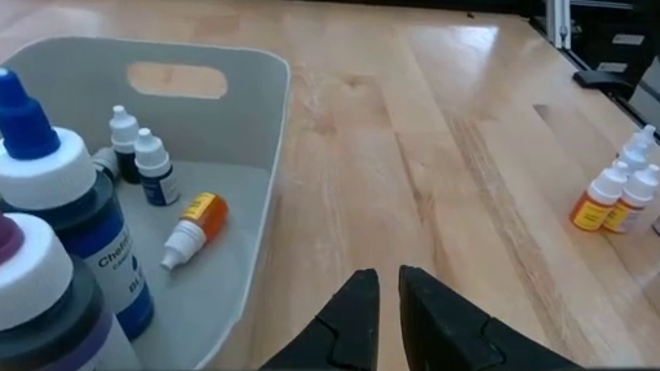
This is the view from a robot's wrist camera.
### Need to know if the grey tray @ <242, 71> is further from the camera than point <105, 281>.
yes

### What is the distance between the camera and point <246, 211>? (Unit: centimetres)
The z-distance from the camera to point <246, 211> is 26 cm.

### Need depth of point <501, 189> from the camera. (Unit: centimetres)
Measured from the camera, point <501, 189> is 30 cm away.

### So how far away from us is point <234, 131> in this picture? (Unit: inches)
In camera coordinates, point <234, 131> has a depth of 11 in.

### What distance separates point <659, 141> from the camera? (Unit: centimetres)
Along the camera's viewing axis, point <659, 141> is 36 cm out.

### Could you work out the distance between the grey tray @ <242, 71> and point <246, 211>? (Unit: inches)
The real-world distance between the grey tray @ <242, 71> and point <246, 211> is approximately 3 in.

